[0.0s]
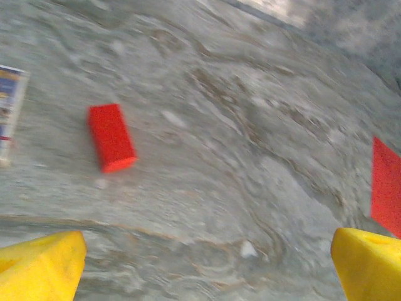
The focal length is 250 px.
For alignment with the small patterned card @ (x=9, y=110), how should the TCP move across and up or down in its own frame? 16.9 centimeters to the left, 1.4 centimeters up
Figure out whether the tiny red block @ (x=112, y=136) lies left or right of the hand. Left
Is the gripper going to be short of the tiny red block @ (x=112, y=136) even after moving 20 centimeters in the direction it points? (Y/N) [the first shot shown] N
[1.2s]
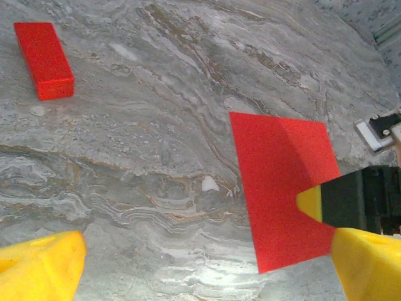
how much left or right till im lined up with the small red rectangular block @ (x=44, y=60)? 13.8 centimeters to the left
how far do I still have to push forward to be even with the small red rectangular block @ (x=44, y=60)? ~14.8 centimeters
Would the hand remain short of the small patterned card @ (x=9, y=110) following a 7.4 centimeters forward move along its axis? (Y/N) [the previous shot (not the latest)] Y
